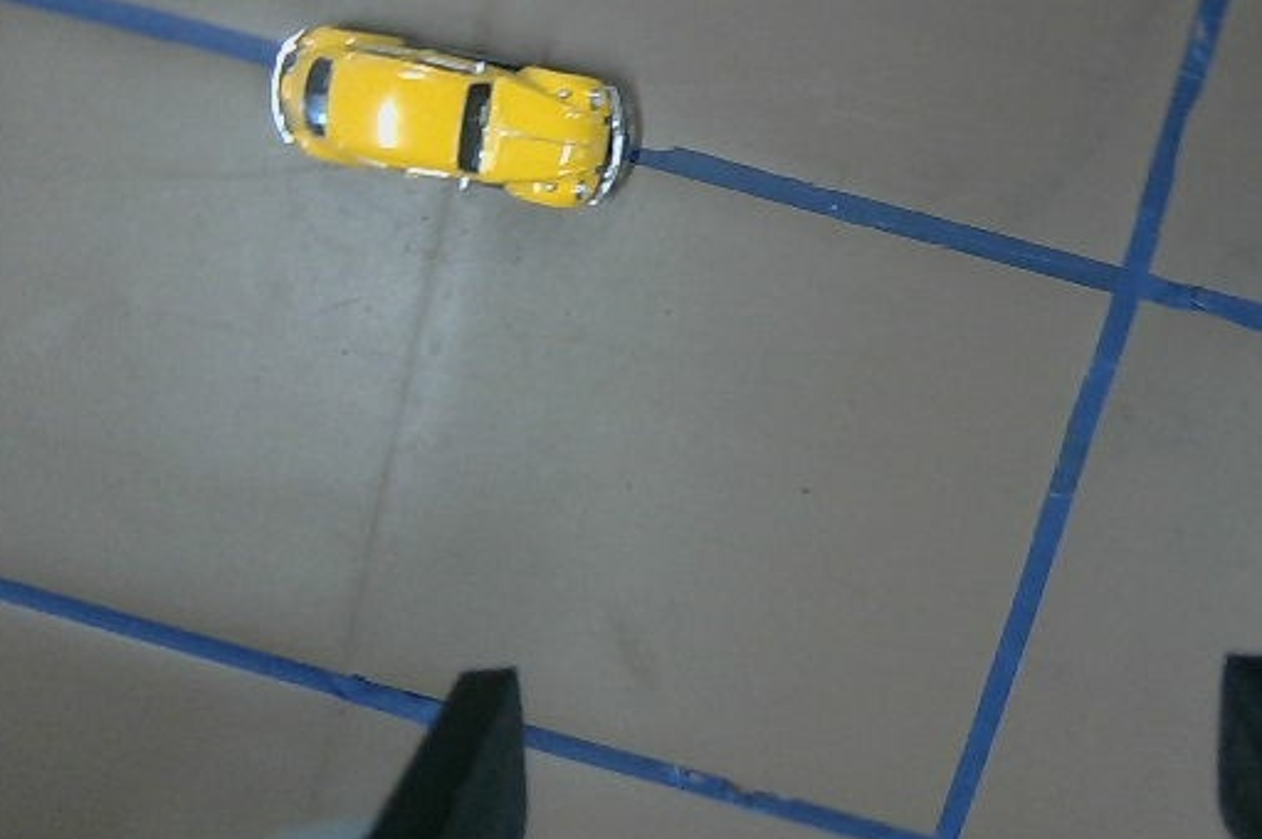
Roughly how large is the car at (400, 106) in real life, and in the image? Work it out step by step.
Actual size ≈ 12.9 cm
Endpoints: (270, 80), (626, 153)
Size in pixels = √((626 - 270)² + (153 - 80)²) = 363 px
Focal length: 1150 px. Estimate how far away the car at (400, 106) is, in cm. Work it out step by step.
Depth = focal length × actual size / size in pixels = 1150 × 12.9 / 363 = 40.9 cm
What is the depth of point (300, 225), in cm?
43.5
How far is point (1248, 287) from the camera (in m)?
0.42
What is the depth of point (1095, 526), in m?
0.44
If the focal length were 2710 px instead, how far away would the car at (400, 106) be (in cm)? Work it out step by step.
Depth = focal length × actual size / size in pixels = 2710 × 12.9 / 363 = 96.3 cm
